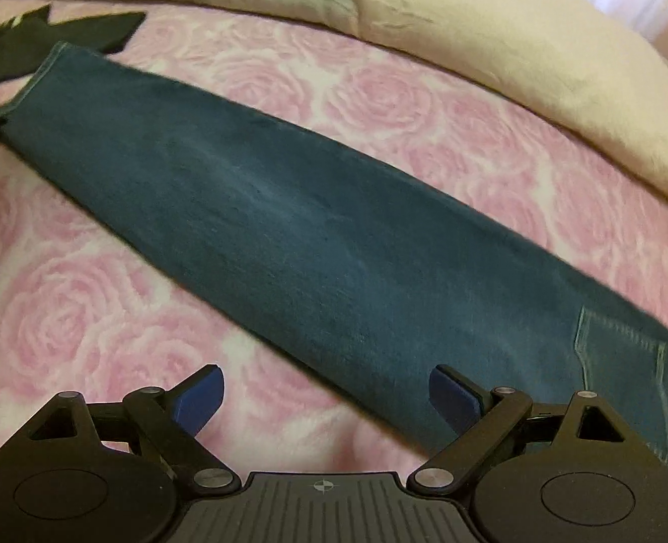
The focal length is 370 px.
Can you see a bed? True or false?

true

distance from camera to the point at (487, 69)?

42.2 cm

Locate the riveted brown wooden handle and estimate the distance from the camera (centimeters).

I can't see the riveted brown wooden handle here.

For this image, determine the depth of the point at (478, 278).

29.0 cm

